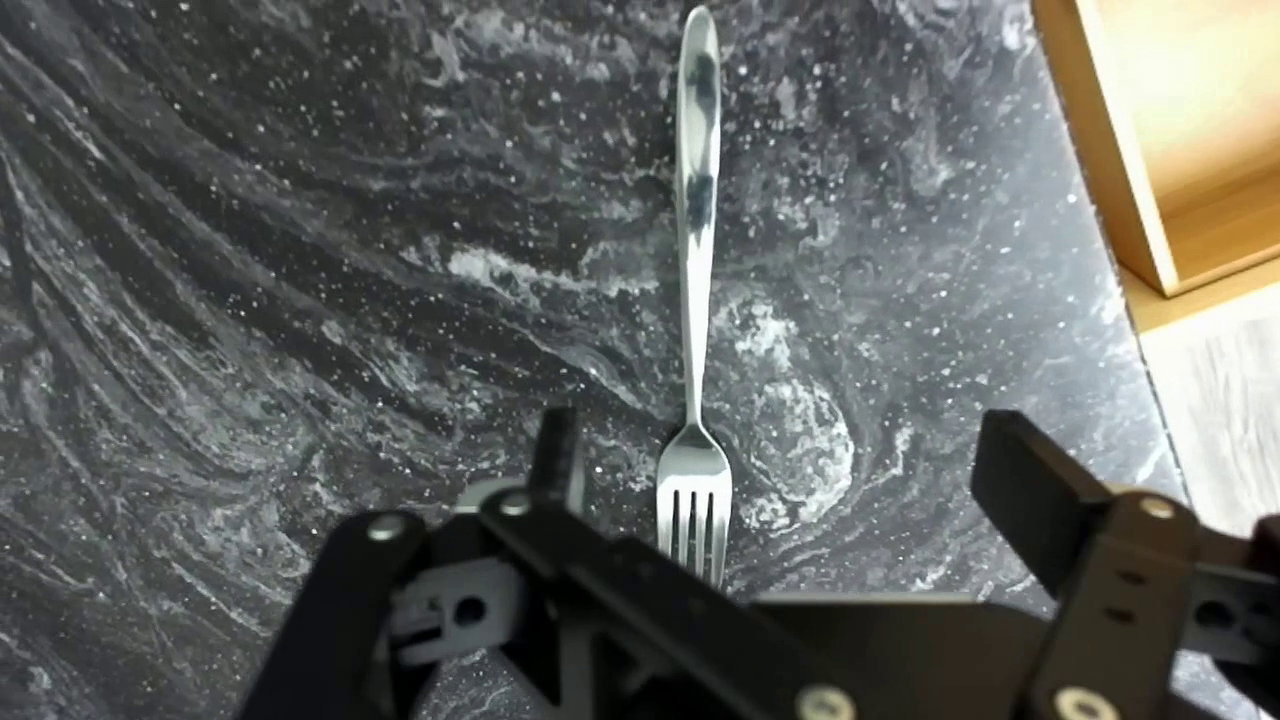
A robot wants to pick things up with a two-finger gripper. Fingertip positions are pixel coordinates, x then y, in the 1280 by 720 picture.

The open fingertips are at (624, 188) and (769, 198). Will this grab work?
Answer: Yes

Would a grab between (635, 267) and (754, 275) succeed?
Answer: Yes

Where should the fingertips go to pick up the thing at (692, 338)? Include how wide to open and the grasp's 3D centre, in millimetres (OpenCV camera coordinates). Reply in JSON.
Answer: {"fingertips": [[645, 270], [745, 272]], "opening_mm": 31, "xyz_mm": [16, -28, 227]}

